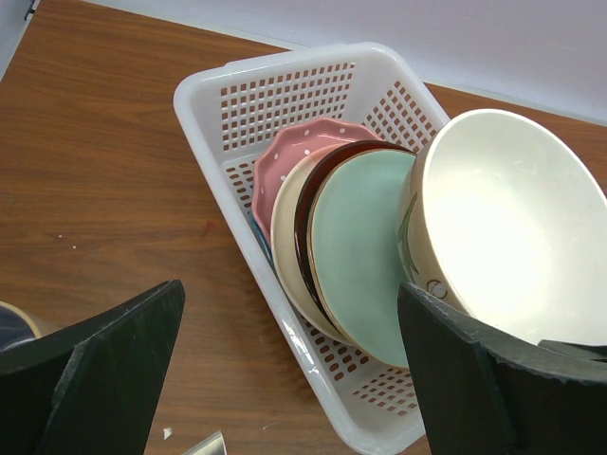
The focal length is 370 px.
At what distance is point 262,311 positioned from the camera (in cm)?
36.6

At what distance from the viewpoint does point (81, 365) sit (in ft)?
0.265

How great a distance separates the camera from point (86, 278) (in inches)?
13.18

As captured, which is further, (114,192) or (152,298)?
(114,192)

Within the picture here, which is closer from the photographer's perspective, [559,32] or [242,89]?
[242,89]

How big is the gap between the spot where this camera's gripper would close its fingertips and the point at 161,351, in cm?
5.1

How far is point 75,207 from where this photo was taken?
1.175 ft

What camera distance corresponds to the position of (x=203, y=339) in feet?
1.117

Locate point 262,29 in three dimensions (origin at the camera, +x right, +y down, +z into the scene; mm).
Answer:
(-69, -293, 536)

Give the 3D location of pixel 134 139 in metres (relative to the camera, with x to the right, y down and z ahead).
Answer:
(-0.193, -0.100, 0.404)

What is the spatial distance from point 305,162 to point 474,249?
169mm

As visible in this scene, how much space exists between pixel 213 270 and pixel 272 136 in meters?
0.169

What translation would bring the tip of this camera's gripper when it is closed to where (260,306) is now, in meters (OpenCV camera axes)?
(-0.041, 0.051, 0.219)

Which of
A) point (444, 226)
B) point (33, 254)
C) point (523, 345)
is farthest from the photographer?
point (33, 254)

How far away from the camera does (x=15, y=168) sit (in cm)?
35.7

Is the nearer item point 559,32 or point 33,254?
point 33,254

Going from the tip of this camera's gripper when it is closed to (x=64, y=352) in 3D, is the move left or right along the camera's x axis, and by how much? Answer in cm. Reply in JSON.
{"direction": "left", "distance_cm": 4.4}

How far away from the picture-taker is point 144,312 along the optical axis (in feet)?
0.369

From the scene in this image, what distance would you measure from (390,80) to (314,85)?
0.090 meters

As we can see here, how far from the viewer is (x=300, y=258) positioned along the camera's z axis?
29.1cm

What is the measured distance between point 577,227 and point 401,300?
22.4 cm

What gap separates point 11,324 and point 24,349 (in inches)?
9.16

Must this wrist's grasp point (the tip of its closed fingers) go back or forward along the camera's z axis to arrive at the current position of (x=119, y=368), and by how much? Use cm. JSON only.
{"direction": "back", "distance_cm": 5.1}

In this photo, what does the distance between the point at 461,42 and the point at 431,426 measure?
0.593m

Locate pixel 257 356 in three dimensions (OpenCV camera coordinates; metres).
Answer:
(-0.049, 0.119, 0.347)

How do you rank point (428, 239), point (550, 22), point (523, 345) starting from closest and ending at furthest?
point (523, 345), point (428, 239), point (550, 22)

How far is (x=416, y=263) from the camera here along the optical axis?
0.233 meters
